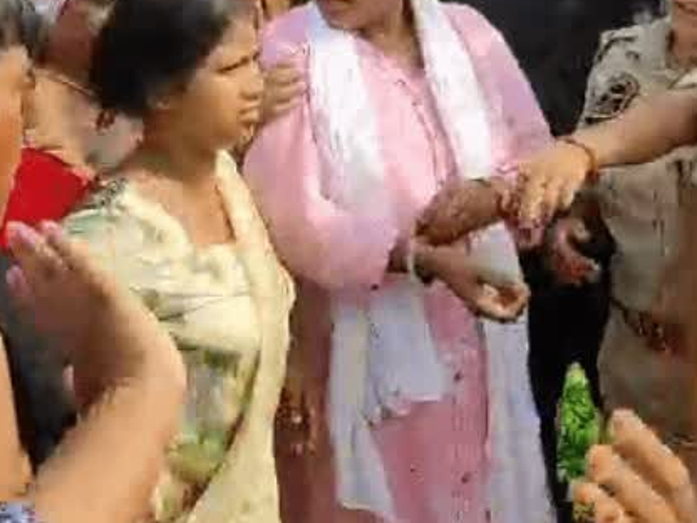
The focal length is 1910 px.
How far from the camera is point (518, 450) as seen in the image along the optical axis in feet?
12.1

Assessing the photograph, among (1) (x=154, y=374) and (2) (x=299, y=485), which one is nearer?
(1) (x=154, y=374)

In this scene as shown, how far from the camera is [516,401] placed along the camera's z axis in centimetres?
370

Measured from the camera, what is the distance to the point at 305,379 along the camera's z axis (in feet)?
11.7

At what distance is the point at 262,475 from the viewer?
2969mm

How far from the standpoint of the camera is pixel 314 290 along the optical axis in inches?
140

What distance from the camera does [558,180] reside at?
315cm

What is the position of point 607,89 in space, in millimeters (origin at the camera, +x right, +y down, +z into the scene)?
(542, -359, 3963)

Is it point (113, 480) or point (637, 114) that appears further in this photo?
point (637, 114)

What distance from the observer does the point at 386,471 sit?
3582 mm

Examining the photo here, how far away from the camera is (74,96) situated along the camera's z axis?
3646mm

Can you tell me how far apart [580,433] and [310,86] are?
213cm

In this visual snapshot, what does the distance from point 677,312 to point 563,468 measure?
144 centimetres

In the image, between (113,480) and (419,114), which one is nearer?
(113,480)

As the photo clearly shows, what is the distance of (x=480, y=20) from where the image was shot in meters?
3.80

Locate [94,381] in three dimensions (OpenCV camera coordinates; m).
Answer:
(-0.27, 0.13, 2.03)

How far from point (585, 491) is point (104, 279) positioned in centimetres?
75

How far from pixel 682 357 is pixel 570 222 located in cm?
37

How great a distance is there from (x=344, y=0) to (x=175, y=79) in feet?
2.35

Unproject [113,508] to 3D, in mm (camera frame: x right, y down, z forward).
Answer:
(-221, 233, 1813)

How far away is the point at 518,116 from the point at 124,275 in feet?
3.87
